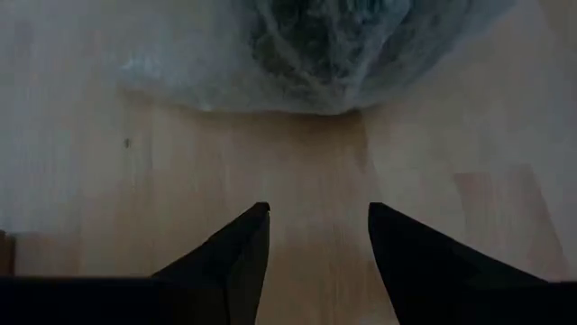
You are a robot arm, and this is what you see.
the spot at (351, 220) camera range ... 16.0 centimeters
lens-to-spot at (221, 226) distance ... 16.3 centimeters
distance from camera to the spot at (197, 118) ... 18.2 centimeters
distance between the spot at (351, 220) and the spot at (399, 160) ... 4.5 centimeters
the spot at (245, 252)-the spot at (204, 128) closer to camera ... the spot at (245, 252)
